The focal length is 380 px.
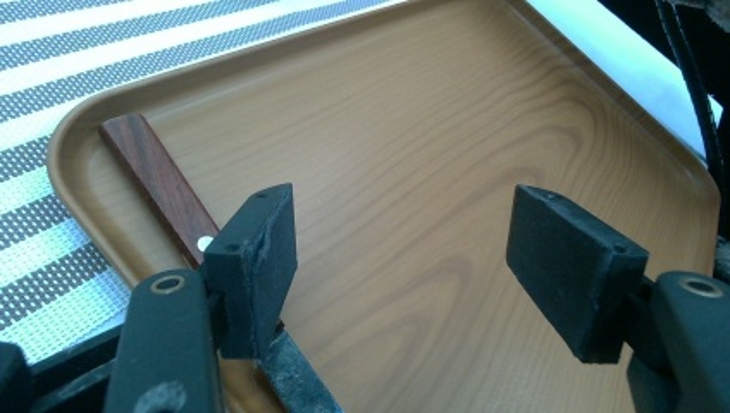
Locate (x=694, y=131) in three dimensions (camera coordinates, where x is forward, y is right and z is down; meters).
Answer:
(0.372, 0.331, -0.076)

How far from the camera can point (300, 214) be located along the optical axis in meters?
0.157

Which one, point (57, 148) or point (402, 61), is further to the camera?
point (402, 61)

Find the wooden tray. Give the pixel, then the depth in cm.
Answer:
(431, 129), 21.6 cm

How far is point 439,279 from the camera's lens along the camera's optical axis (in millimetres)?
168

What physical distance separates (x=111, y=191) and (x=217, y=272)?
91 millimetres

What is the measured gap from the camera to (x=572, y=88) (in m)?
0.313

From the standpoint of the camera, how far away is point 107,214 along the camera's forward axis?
0.418 ft

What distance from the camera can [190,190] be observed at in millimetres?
134

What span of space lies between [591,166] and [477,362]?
185 mm

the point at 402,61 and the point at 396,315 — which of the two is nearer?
the point at 396,315

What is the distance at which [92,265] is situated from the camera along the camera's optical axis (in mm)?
122

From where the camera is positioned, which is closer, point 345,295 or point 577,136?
point 345,295

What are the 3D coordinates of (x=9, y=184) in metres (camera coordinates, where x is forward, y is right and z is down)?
(0.125, -0.119, -0.007)

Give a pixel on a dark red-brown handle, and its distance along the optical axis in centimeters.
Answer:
[155,176], 13.1 centimeters

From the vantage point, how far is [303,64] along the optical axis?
0.201 metres

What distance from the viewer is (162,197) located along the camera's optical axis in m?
0.129

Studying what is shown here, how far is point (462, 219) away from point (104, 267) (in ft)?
0.502

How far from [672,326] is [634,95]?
1.295 ft
